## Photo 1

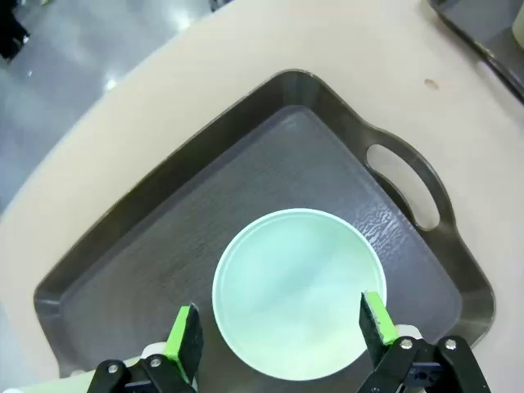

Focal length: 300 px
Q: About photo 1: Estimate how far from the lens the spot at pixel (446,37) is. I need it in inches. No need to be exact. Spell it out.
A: ten inches
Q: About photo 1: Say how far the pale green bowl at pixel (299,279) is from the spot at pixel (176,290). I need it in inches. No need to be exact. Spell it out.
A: four inches
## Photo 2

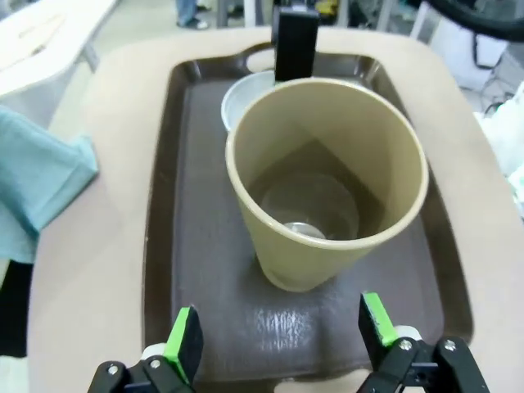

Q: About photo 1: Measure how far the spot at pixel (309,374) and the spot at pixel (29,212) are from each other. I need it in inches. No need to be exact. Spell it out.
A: fifteen inches
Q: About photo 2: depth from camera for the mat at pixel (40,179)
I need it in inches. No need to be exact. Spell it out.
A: ten inches
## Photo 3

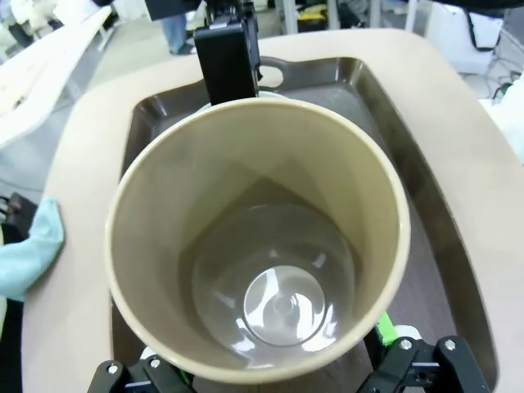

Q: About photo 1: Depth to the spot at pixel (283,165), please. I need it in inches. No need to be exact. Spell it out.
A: ten inches
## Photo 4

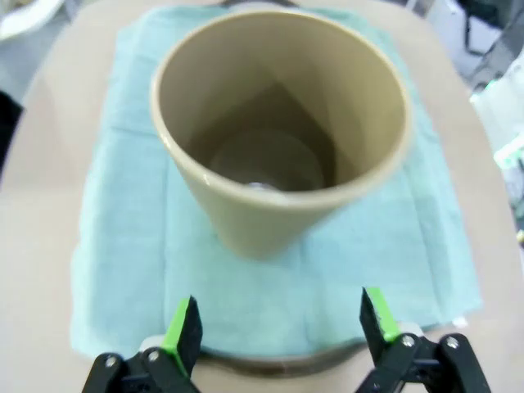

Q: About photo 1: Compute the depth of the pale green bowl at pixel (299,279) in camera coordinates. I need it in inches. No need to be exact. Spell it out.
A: nine inches
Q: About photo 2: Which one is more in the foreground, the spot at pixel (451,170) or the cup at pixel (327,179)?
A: the cup at pixel (327,179)
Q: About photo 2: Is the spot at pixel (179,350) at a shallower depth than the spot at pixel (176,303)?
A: yes
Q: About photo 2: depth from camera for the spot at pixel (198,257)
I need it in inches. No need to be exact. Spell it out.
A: ten inches
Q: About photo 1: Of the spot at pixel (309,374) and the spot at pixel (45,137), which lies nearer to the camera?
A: the spot at pixel (309,374)
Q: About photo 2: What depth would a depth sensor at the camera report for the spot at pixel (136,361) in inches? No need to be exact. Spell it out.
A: nine inches
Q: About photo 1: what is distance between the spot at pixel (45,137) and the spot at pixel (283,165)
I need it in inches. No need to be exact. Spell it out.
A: seventy-four inches
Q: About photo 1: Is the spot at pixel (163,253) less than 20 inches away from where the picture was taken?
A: yes
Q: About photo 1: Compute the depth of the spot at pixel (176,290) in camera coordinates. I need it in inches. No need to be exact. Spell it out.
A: ten inches
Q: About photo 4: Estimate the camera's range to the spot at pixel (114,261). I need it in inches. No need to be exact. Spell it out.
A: eight inches
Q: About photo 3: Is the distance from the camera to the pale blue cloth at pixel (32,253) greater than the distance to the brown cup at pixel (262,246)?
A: yes
